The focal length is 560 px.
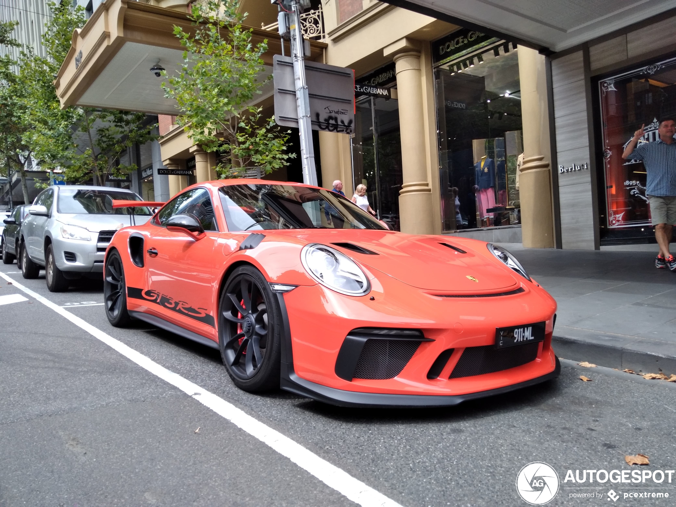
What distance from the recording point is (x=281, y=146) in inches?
468

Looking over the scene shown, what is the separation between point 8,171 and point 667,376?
3909cm

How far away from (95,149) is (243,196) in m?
28.4

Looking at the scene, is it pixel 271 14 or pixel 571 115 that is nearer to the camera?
pixel 571 115

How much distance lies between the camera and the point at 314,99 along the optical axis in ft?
26.2

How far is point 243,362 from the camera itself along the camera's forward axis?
3377mm

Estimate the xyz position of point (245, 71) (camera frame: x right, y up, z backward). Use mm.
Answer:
(-1861, 3664, -11250)

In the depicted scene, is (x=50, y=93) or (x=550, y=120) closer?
(x=550, y=120)

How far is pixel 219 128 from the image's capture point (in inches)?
468

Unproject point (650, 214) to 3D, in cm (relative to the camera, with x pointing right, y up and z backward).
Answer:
(519, 65, -927)

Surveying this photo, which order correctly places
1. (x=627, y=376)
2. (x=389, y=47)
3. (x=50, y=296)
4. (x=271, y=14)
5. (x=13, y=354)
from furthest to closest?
1. (x=271, y=14)
2. (x=389, y=47)
3. (x=50, y=296)
4. (x=13, y=354)
5. (x=627, y=376)

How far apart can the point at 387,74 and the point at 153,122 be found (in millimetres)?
16744

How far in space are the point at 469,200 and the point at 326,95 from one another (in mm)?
5812

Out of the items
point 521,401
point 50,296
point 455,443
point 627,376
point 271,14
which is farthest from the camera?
point 271,14

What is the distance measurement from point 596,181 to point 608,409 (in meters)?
7.57

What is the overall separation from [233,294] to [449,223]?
10.2 metres

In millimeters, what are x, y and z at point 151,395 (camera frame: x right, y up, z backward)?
(-1104, -839, -3297)

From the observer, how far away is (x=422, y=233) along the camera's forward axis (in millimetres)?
12508

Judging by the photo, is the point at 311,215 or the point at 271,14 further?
the point at 271,14

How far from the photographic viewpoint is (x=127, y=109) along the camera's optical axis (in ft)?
58.8

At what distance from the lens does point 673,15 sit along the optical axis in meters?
8.38

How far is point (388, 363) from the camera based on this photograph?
269 centimetres

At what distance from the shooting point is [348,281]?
2889 mm
